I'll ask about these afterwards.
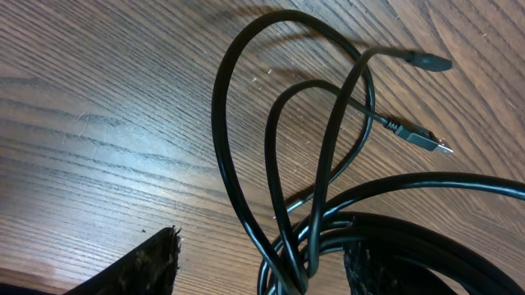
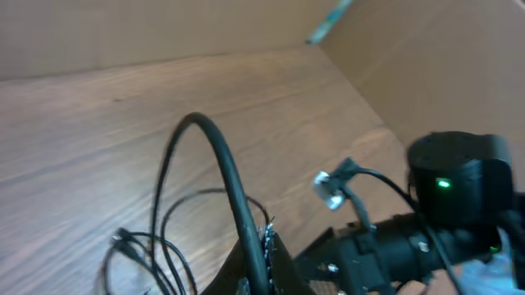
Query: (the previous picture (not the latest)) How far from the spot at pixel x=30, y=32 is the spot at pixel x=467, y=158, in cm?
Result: 31.3
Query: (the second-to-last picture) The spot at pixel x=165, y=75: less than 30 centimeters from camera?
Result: yes
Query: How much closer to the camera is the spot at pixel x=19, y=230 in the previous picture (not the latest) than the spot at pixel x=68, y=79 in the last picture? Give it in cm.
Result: 24.9
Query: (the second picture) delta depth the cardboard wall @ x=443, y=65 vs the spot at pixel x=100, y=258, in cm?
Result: 39.8
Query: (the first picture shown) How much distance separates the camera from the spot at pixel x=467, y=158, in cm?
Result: 22.2
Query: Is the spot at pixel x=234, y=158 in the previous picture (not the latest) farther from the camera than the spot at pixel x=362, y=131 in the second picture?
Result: no
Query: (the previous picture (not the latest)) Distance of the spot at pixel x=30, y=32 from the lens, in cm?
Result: 13.9
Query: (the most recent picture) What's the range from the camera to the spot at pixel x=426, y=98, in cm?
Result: 79.9
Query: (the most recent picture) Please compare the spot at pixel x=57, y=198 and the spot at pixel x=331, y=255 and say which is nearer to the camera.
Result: spot at pixel x=331, y=255
